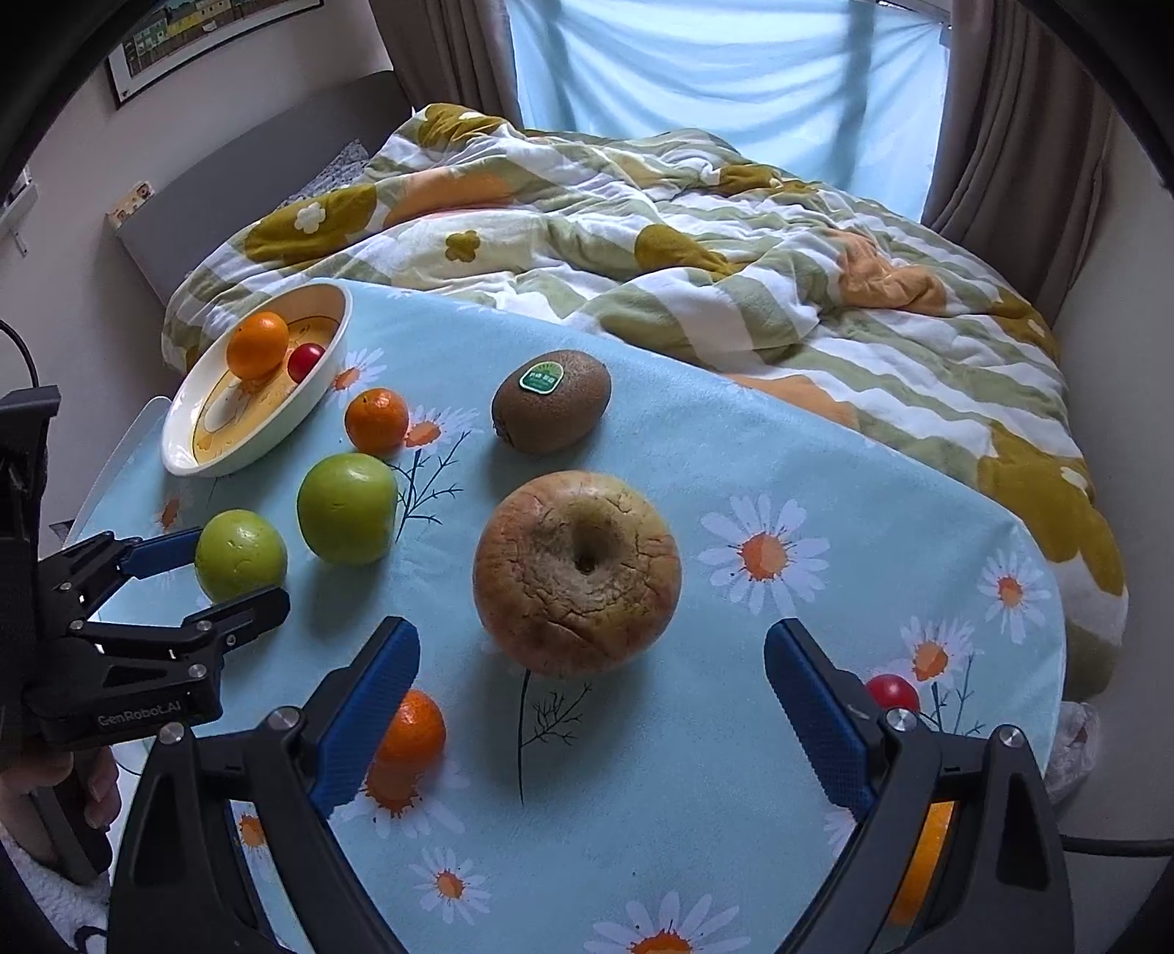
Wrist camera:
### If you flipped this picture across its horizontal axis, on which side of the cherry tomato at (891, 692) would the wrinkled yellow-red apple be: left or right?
left

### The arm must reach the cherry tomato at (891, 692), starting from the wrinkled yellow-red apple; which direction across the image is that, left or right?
right

